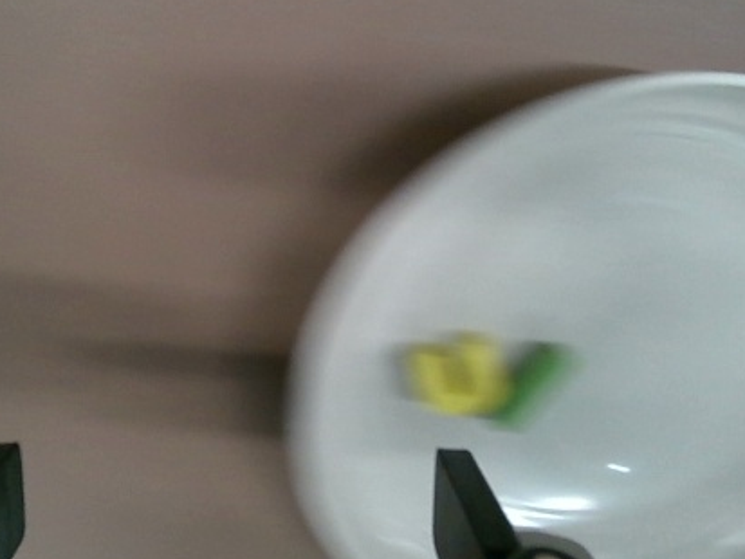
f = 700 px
Prompt: From the wrist camera, does the beige plate near (x=709, y=226) show up left or right of the gripper?
Response: right

Prompt: Given the gripper's current pointing direction, how far ahead of the fingertips is the beige plate near (x=709, y=226), in cm? Just the number.
Response: 4.8

